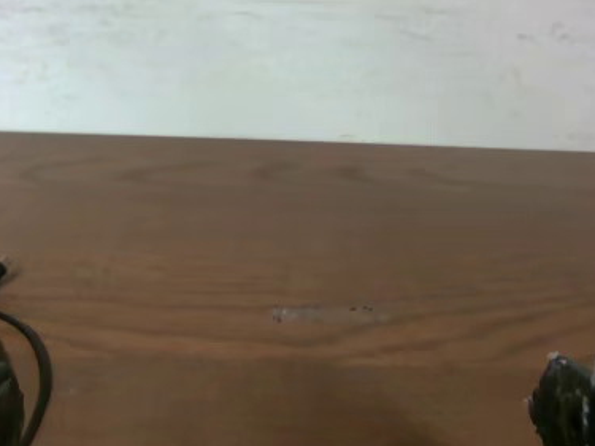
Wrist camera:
<question>Estimate the true distance between the pale wall at pixel (273,24) and pixel (143,96). (in inches) Return JSON.</question>
<answer>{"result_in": 6.6}</answer>
<question>Find how much deeper pixel (143,96) is than pixel (238,218) in this image. (in inches) Return JSON.</question>
<answer>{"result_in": 4.6}</answer>
<question>I need the actual distance from pixel (84,388) to pixel (497,251), not the on-screen one. (in inches) Return JSON.</question>
<answer>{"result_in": 13.3}</answer>
<question>Estimate how far from the lens the pale wall at pixel (273,24) is. (in inches) Return JSON.</question>
<answer>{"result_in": 21.6}</answer>
<question>Would you say pixel (80,123) lies more than 36 inches from where the camera is? Return JSON.</question>
<answer>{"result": false}</answer>
<question>Tell me how far it is between pixel (238,218) and pixel (80,123). (in inches) Return JSON.</question>
<answer>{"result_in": 10.4}</answer>
<question>What's the depth to pixel (497,251) (inches)? Return JSON.</question>
<answer>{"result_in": 17.5}</answer>
